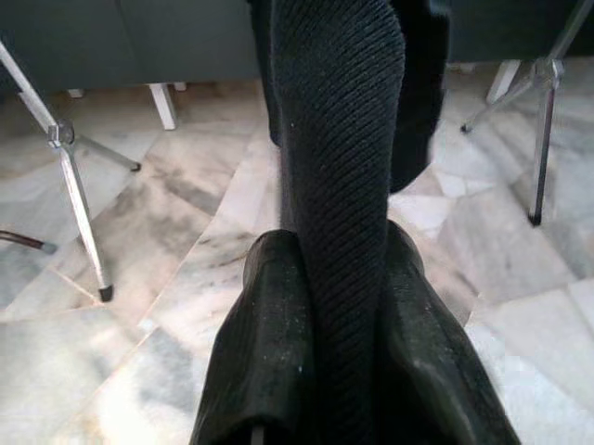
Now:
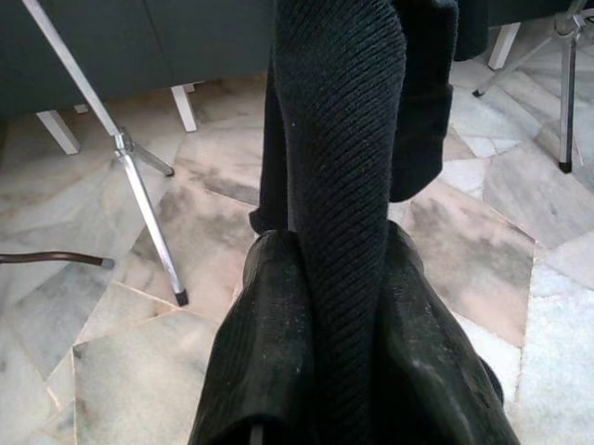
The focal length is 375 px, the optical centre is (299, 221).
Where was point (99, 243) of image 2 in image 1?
[49, 227]
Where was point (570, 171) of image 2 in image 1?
[538, 224]
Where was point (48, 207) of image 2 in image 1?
[15, 184]
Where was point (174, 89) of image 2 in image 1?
[152, 86]
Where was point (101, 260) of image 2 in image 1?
[42, 245]
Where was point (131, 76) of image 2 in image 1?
[103, 69]
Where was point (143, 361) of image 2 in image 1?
[50, 351]
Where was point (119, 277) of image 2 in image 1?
[56, 263]
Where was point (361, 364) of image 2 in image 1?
on the gripper
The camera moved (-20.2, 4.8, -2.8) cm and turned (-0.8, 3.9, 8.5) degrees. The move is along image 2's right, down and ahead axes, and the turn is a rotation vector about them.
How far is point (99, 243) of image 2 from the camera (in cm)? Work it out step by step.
In image 1: (49, 227)
Lens distortion: small
Corrected for the turn = (49, 227) rotated by (0.8, -3.9, -8.5) degrees = (14, 263)
Shift in x = 14 − 99 = -85 px
Pixels from centre = 14 − 299 = -285 px
Depth = (focal length × move right − pixels from centre × move ahead) / shift = (375 × (-20.2) − (-285) × (-2.8)) / (-85) = (-7575 − 798) / (-85) = -8373 / (-85) = 98.5 cm
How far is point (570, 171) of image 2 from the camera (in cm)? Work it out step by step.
In image 1: (538, 224)
Lens distortion: small
Corrected for the turn = (538, 224) rotated by (0.8, -3.9, -8.5) degrees = (501, 187)
Shift in x = 501 − 570 = -69 px
Pixels from centre = 501 − 299 = 202 px
Depth = (focal length × move right − pixels from centre × move ahead) / shift = (375 × (-20.2) − 202 × (-2.8)) / (-69) = (-7575 − (-565.6)) / (-69) = -7009.4 / (-69) = 101.6 cm
